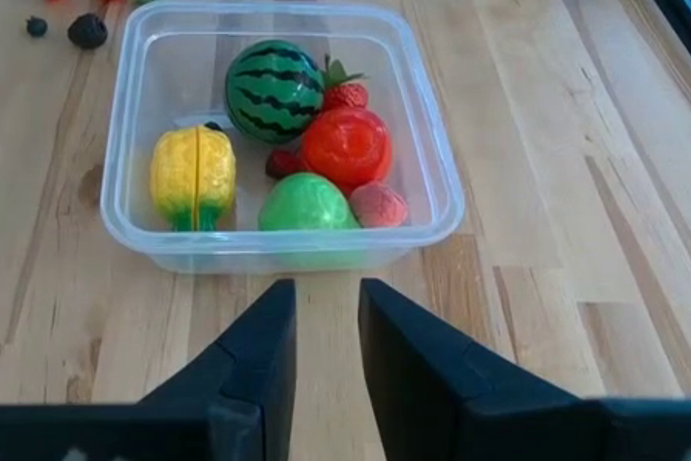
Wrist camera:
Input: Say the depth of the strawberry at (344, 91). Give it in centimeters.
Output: approx. 32.3 centimeters
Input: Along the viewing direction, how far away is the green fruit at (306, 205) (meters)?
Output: approx. 0.254 meters
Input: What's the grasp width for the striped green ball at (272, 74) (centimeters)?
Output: approx. 6.0 centimeters
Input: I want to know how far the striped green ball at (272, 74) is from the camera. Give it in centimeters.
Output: approx. 29.7 centimeters
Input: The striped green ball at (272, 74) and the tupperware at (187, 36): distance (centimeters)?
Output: approx. 6.4 centimeters
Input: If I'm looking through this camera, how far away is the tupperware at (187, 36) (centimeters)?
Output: approx. 31.5 centimeters
